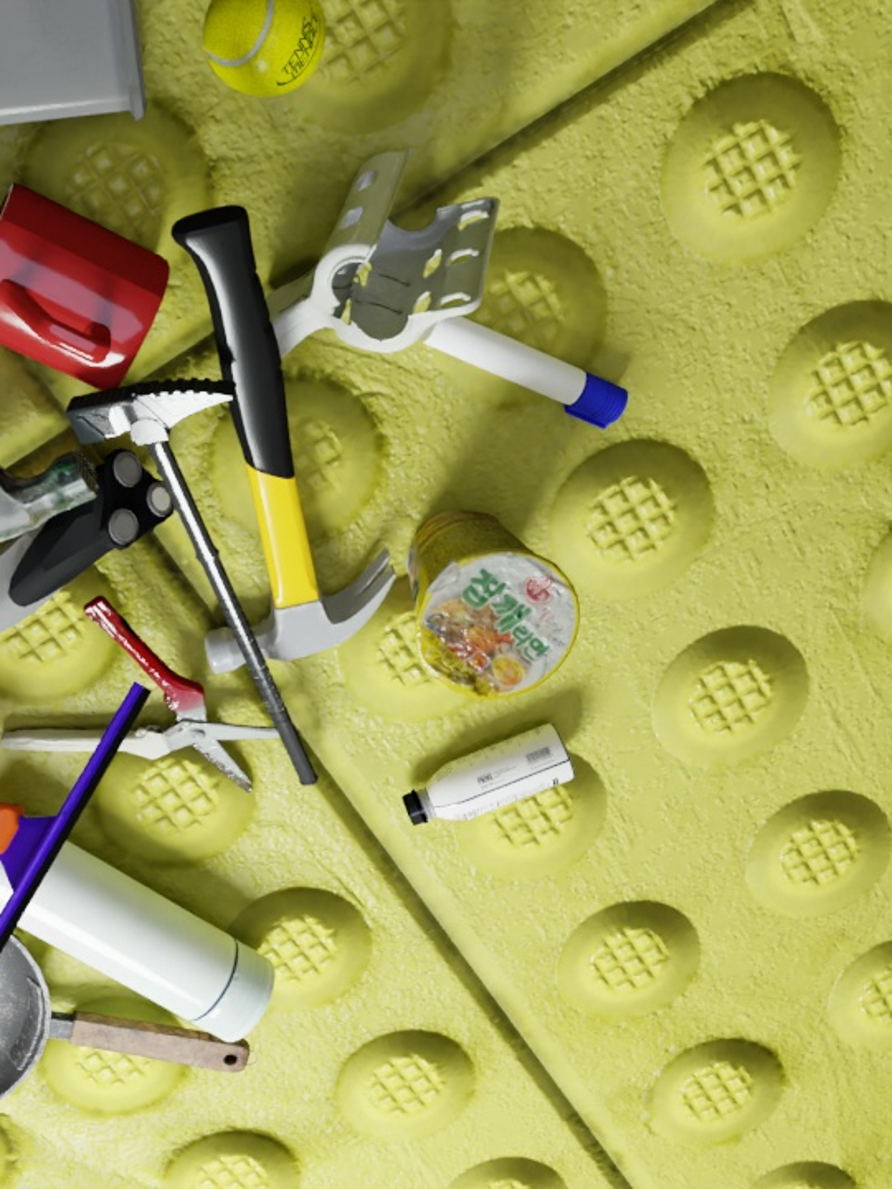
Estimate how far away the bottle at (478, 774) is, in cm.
103.7
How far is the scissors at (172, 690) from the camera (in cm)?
99.4
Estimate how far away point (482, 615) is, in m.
0.89
